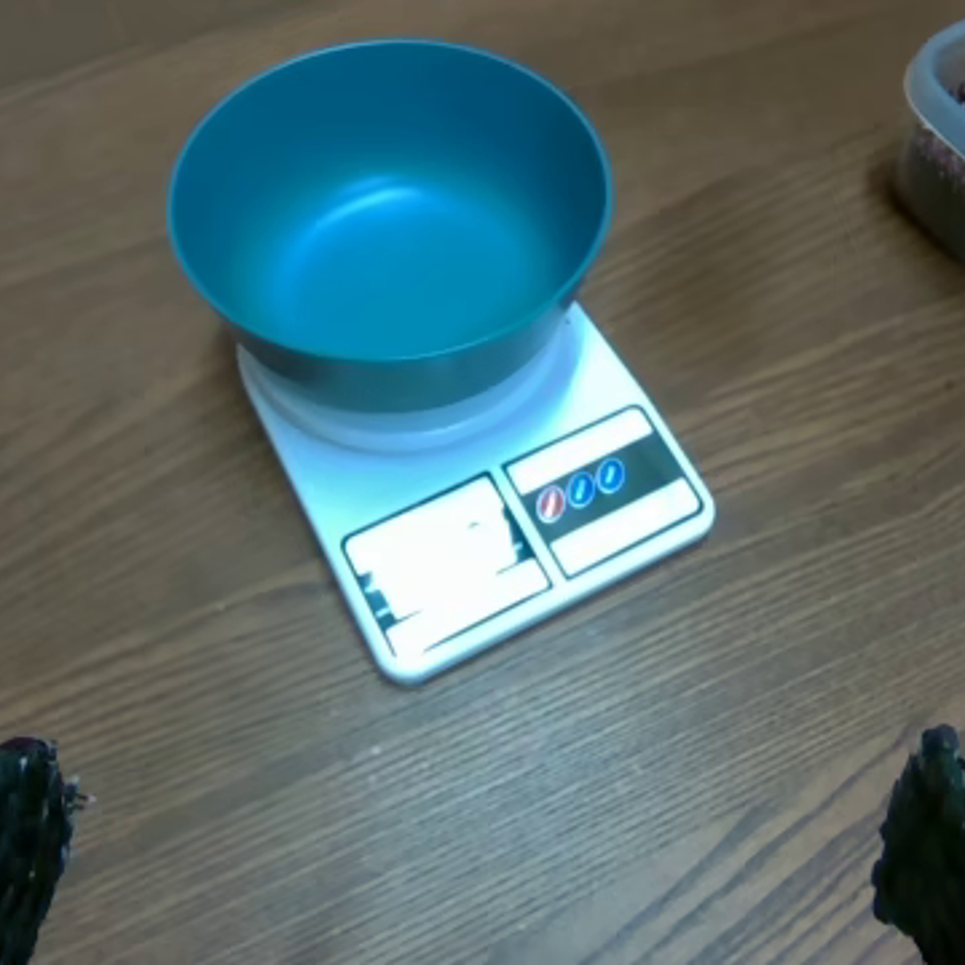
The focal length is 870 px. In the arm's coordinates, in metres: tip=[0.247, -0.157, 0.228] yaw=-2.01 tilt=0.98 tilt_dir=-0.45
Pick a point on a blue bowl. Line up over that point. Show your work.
Blue bowl: pixel (390, 213)
Spot straight below the gripper: (474, 927)
Offset right in the image ≈ -0.044 m
Offset up in the image ≈ 0.293 m
Image right, in the arm's axes = (cos(yaw), sin(yaw)) = (cos(-2.01), sin(-2.01)) = (-0.425, -0.905)
Image up, in the arm's axes = (-sin(yaw), cos(yaw)) = (0.905, -0.425)
Move = offset right · image right + offset up · image up = -0.044 · (-0.425, -0.905) + 0.293 · (0.905, -0.425) = (0.284, -0.085) m
New position = tip + move = (0.247, -0.157) + (0.284, -0.085) = (0.531, -0.242) m
Distance to move = √(0.284² + (-0.085)²) = 0.296 m
Lined up before moving (within 0.02 m)? 0.296 ≥ 0.02, so no
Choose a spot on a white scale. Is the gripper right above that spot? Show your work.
White scale: pixel (497, 499)
Spot straight below the gripper: (474, 927)
Offset right in the image ≈ 0.006 m
Offset up in the image ≈ 0.156 m
Image right, in the arm's axes = (cos(yaw), sin(yaw)) = (cos(-2.01), sin(-2.01)) = (-0.425, -0.905)
Image up, in the arm's axes = (-sin(yaw), cos(yaw)) = (0.905, -0.425)
Move = offset right · image right + offset up · image up = 0.006 · (-0.425, -0.905) + 0.156 · (0.905, -0.425) = (0.139, -0.072) m
New position = tip + move = (0.247, -0.157) + (0.139, -0.072) = (0.386, -0.229) m
Distance to move = √(0.139² + (-0.072)²) = 0.157 m
Lined up (within 0.02 m)? 0.157 ≥ 0.02, so no
